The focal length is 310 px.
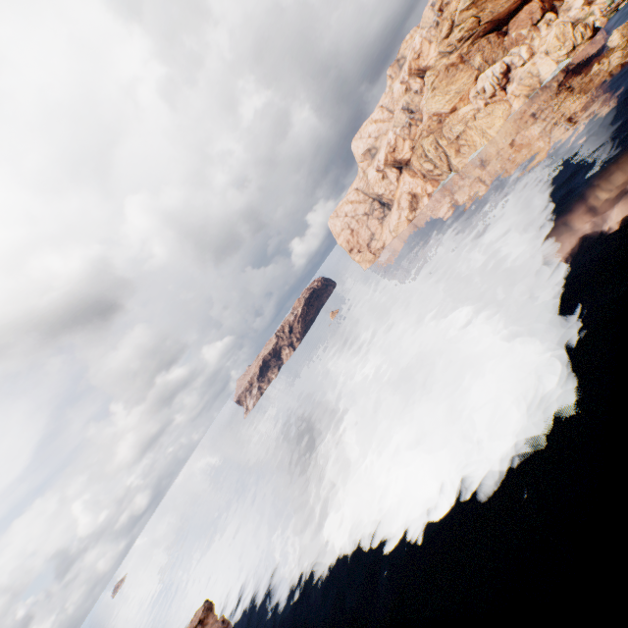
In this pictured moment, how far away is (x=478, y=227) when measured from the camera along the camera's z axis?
220ft

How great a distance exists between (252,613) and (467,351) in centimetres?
5489

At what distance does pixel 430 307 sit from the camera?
208ft

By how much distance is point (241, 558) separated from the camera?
68.9m

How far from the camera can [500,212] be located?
62031 millimetres

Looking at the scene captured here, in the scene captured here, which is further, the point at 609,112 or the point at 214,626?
the point at 214,626

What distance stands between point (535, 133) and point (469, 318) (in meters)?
53.1

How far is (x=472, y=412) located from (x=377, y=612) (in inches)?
902

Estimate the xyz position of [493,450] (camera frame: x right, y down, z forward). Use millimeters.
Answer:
(18000, 13759, 31562)

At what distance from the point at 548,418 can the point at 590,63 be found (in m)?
84.5

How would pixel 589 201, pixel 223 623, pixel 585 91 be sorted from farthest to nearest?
pixel 585 91
pixel 223 623
pixel 589 201

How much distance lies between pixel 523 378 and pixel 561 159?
44158 mm

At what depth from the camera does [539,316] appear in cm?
3706

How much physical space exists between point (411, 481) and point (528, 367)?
63.0 feet

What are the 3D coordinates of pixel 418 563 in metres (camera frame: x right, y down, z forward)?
(10.37, 24.79, 31.17)

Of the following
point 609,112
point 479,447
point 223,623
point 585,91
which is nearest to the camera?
point 479,447

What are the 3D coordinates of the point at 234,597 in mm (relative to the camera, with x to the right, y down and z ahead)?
(-15568, 55108, 61125)

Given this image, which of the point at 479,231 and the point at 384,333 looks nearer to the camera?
the point at 479,231

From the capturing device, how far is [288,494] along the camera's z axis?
2680 inches

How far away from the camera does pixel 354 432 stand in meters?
59.2

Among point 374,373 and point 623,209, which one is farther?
point 374,373

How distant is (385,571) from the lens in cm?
3406

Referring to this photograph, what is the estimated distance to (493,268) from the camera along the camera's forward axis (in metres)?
52.2
